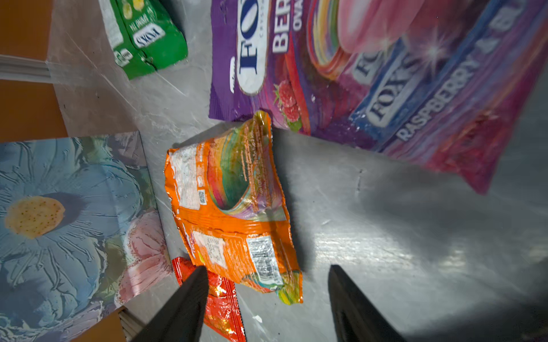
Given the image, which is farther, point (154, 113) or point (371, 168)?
point (154, 113)

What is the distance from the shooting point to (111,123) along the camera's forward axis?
340 millimetres

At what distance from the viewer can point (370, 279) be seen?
4.76 inches

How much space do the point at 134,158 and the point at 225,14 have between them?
0.227 metres

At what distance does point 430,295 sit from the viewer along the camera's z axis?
0.103m

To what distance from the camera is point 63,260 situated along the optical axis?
8.12 inches

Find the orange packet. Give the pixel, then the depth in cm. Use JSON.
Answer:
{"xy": [233, 213], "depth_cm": 13.5}

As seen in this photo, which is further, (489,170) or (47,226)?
(47,226)

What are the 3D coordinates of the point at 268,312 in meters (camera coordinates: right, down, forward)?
(0.001, 0.131, 0.184)

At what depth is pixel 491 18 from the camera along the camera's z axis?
0.058 metres

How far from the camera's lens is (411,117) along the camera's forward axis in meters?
0.075

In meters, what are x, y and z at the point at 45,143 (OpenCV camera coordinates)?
(-0.240, -0.022, 0.207)

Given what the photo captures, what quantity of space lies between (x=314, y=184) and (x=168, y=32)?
7.18 inches

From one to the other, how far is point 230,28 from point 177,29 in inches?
2.98

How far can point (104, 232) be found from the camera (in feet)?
0.776

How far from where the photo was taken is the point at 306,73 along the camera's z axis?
97 millimetres

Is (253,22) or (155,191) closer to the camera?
(253,22)
